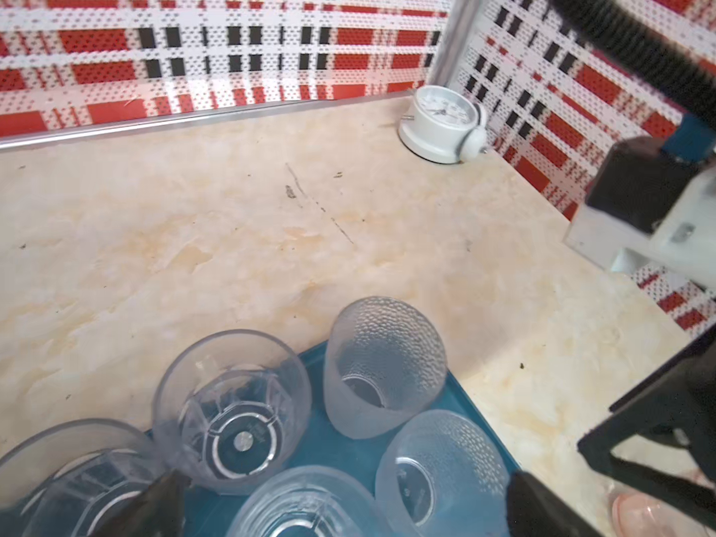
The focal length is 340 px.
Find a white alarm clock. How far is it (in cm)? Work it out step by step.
Position in the image: (443, 124)
Endpoints: (409, 108), (482, 148)
Apparent size = sqrt((482 - 409)^2 + (148 - 108)^2) = 83 px
Actual size: about 12.0 cm
Depth = focal length * actual size / apparent size = 340 * 12.0 / 83 = 49.2 cm
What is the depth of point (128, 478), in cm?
22.6
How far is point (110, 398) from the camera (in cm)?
26.3
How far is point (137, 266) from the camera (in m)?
0.326
